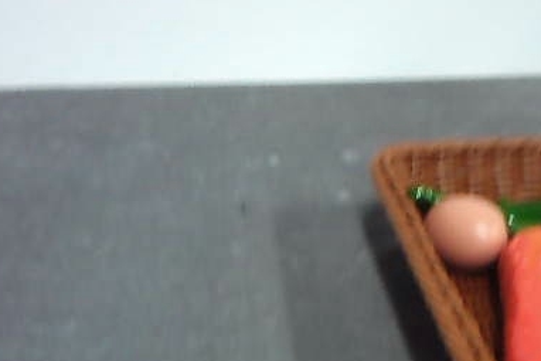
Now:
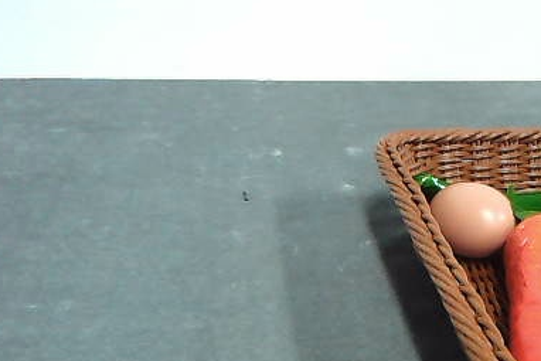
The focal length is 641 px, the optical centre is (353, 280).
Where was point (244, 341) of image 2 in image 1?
[245, 359]
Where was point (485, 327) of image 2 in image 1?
[477, 350]
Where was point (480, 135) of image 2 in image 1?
[474, 146]
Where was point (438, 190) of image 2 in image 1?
[432, 204]
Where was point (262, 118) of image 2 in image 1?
[259, 124]
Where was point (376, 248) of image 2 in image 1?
[373, 257]
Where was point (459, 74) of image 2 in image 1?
[454, 72]
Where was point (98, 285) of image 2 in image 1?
[102, 304]
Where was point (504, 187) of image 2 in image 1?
[499, 197]
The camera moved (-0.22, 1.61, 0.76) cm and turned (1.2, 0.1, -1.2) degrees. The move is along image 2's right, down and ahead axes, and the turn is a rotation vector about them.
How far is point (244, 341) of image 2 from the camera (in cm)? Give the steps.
Same point in image 1: (245, 359)
Lens distortion: small
With the camera's turn undone = (245, 359) rotated by (-1.2, -0.1, 1.2) degrees = (242, 370)
Shift in y = 370 - 341 = 29 px
Pixels from centre = 370 - 280 = 90 px
Depth = (focal length * move down - pixels from centre * move ahead) / shift = (641 * 1.61 - 90 * 0.76) / 29 = (1032.01 - 68.4) / 29 = 963.61 / 29 = 33.2 cm
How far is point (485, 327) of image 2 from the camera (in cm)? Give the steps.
Same point in image 1: (477, 350)
Lens distortion: small
With the camera's turn undone = (477, 350) rotated by (-1.2, -0.1, 1.2) degrees = (475, 366)
Shift in y = 366 - 327 = 39 px
Pixels from centre = 366 - 280 = 86 px
Depth = (focal length * move down - pixels from centre * move ahead) / shift = (641 * 1.61 - 86 * 0.76) / 39 = (1032.01 - 65.36) / 39 = 966.65 / 39 = 24.8 cm
